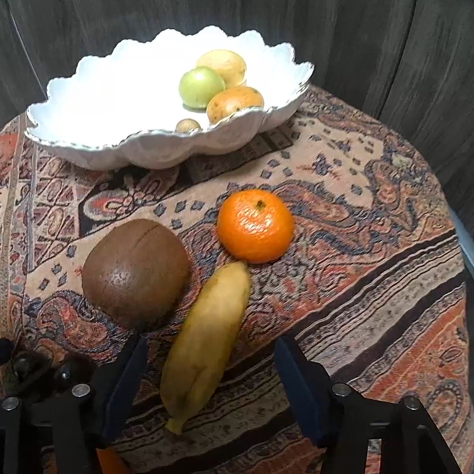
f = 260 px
<question>The green round fruit at x=200, y=86 and the wide white scalloped bowl at x=106, y=149: which is further from the camera?</question>
<answer>As for the green round fruit at x=200, y=86 and the wide white scalloped bowl at x=106, y=149, the farther away is the green round fruit.</answer>
<question>Measure how far the green round fruit at x=200, y=86 and the brown rough-skinned round fruit at x=135, y=275 are from each other. Report lengths in metres.</question>
<answer>As the crow flies, the green round fruit at x=200, y=86 to the brown rough-skinned round fruit at x=135, y=275 is 0.202 m.</answer>
<question>With the gripper opened to 0.1 m, will the mandarin at x=255, y=225 fit between the fingers? (Y/N)</question>
<answer>Y</answer>
<question>How much distance lies between the wide white scalloped bowl at x=106, y=149 and the yellow banana at x=206, y=343, point to point, in metres?</question>
<answer>The direct distance between the wide white scalloped bowl at x=106, y=149 and the yellow banana at x=206, y=343 works out to 0.134 m.</answer>
